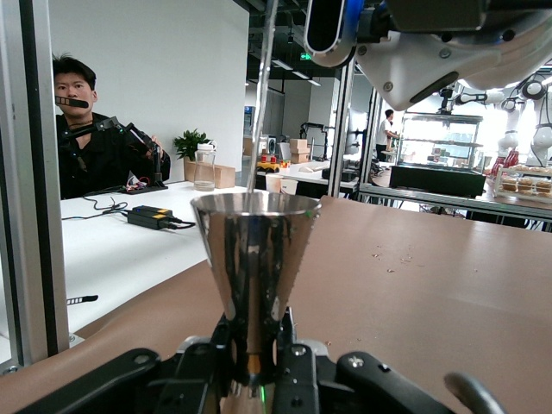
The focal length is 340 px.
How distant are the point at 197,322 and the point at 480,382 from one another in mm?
353

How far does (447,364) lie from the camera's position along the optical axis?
1.346 ft

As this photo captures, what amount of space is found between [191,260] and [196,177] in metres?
0.85

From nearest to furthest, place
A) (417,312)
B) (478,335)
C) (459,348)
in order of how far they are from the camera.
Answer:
(459,348)
(478,335)
(417,312)

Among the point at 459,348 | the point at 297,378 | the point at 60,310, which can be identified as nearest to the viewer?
the point at 297,378

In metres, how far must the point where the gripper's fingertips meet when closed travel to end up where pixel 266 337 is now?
0.05

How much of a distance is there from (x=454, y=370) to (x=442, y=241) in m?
0.59

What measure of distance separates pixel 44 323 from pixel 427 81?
0.42 metres

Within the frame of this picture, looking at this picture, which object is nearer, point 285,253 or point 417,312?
point 285,253

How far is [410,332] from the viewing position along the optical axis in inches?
18.60

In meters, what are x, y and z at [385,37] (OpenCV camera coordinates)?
(0.081, -0.130, 0.250)

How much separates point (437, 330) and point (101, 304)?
496 millimetres

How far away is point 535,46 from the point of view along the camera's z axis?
230mm

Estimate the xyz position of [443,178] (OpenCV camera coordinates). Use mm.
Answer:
(905, -179, 1825)

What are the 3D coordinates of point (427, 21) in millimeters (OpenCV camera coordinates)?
(83, -106, 185)

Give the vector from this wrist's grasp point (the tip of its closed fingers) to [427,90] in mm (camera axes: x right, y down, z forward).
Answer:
(125, -155, 92)

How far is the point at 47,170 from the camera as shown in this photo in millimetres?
309

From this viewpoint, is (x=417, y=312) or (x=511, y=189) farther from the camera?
(x=511, y=189)

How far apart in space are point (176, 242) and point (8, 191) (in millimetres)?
490

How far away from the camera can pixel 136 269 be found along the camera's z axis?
623 mm

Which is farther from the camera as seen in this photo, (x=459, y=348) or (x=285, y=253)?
(x=459, y=348)

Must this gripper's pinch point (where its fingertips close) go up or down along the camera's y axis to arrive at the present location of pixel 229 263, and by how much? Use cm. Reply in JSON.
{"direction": "up", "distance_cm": 4.6}

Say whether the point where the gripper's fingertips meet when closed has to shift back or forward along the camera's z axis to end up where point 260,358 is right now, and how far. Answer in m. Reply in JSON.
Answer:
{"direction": "back", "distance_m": 0.041}

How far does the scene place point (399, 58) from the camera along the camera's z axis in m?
0.26

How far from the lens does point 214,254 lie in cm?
10.8

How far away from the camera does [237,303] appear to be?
113mm

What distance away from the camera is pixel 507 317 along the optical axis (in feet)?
1.76
